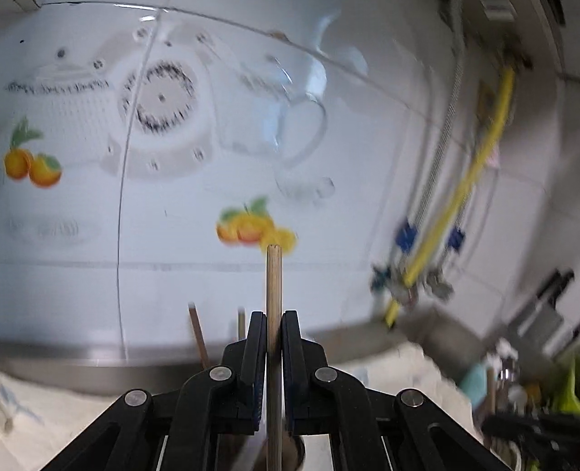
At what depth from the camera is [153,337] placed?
28.4cm

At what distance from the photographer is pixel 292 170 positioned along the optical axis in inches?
11.54

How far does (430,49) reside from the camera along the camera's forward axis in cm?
32.3

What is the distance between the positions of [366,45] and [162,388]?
0.49 meters

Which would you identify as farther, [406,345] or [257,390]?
[406,345]

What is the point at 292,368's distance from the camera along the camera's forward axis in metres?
0.08

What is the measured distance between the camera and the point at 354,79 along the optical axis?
285 millimetres

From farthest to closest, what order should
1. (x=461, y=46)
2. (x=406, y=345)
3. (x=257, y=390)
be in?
(x=406, y=345) > (x=461, y=46) > (x=257, y=390)

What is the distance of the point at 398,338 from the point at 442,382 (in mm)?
145

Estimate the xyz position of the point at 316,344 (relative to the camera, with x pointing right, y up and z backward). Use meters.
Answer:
(0.010, -0.040, -0.099)

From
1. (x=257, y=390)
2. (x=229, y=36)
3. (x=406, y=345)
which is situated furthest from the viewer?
(x=406, y=345)

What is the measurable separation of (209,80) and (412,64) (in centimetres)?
28.7

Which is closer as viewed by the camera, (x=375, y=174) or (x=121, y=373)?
(x=121, y=373)

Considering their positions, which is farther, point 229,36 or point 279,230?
point 279,230

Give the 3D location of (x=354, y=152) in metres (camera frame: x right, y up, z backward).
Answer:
(0.079, 0.101, -0.324)

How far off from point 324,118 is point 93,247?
10.71 inches

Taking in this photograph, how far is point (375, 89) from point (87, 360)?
1.524ft

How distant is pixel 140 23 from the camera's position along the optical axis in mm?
161

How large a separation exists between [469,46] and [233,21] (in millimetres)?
469

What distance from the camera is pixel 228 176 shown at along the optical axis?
262 mm

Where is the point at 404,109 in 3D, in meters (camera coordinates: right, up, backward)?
(0.161, 0.177, -0.339)

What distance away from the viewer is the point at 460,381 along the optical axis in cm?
47.6

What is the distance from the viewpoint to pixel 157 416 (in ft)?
0.20
